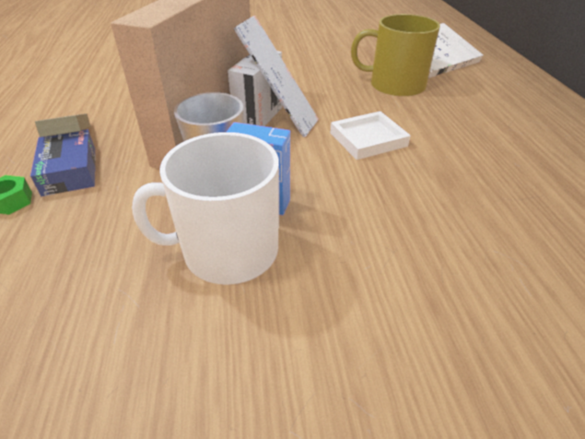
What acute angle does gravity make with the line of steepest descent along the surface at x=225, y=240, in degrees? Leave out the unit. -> 1
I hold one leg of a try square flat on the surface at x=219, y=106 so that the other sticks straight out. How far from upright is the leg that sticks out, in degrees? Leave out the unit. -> 83
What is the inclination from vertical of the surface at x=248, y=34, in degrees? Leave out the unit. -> 36
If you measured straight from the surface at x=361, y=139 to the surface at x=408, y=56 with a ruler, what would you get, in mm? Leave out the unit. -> 163
